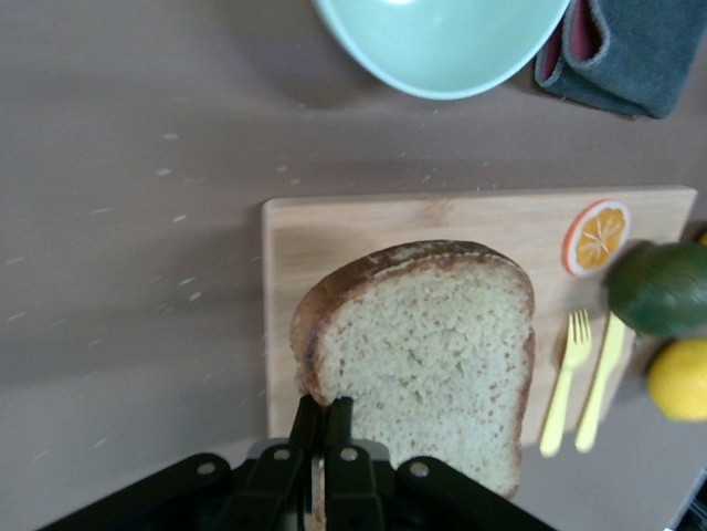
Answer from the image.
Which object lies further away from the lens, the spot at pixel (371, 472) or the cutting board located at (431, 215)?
The cutting board located at (431, 215)
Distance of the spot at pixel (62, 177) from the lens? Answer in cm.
About 18.8 centimeters
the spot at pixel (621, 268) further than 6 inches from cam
Yes
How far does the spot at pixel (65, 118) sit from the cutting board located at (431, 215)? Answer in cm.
About 18.4 centimeters
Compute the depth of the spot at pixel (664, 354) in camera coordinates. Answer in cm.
About 42.4 centimeters
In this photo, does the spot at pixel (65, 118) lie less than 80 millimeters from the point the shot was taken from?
No
